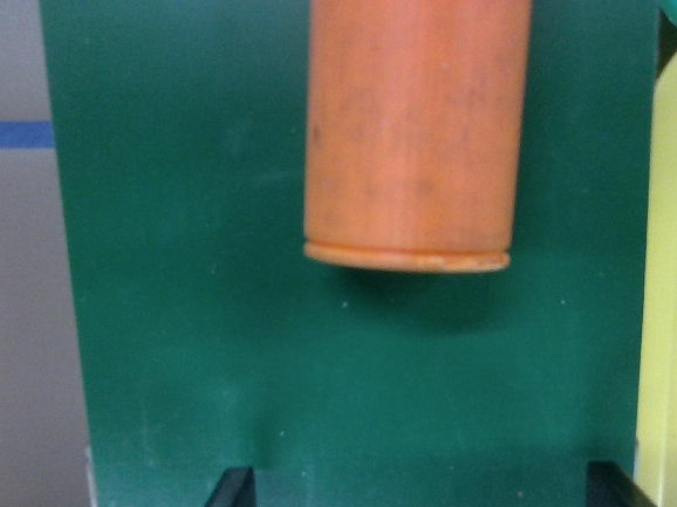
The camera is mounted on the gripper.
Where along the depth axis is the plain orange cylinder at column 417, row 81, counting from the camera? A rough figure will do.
11 cm
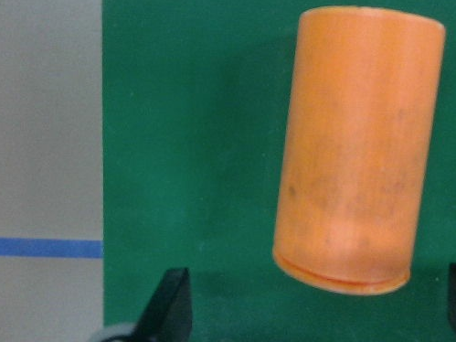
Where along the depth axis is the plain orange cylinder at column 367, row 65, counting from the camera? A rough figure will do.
12 cm
